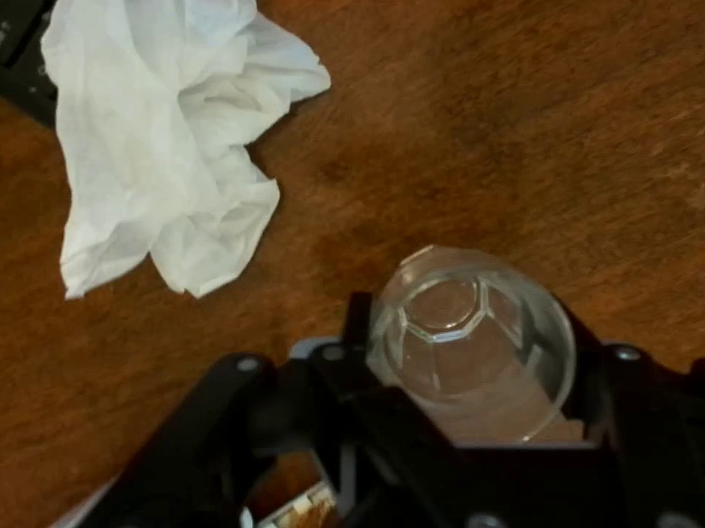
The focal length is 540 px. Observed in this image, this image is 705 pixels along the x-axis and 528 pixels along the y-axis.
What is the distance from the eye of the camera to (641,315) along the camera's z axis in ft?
0.871

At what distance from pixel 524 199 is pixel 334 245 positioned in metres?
0.094

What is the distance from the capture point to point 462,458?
0.269 ft

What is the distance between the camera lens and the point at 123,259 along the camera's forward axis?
0.220 meters

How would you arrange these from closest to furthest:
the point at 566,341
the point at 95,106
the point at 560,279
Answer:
the point at 566,341, the point at 95,106, the point at 560,279

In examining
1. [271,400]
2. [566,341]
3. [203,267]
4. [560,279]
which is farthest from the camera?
[560,279]

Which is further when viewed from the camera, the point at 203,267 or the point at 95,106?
the point at 203,267

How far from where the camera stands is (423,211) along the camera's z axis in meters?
0.261

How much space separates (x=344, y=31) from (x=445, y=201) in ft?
0.300

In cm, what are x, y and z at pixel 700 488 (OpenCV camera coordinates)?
(4.8, 3.1, 7.5)

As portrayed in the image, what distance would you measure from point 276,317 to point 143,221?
8.2 centimetres

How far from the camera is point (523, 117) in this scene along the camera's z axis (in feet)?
0.826

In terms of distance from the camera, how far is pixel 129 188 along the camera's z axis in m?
0.219

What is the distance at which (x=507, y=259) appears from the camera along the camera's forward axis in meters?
0.263

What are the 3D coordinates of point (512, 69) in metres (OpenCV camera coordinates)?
(0.074, -0.090, 0.248)

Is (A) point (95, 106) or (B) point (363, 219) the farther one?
(B) point (363, 219)

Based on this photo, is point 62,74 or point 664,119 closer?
point 62,74

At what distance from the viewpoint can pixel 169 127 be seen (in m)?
0.216

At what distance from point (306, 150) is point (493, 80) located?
0.304 ft

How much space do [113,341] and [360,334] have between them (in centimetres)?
19.0

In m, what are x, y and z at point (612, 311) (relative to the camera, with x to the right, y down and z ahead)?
(0.128, 0.023, 0.266)

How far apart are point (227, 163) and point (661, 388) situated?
0.191 meters

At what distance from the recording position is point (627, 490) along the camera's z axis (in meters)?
0.075
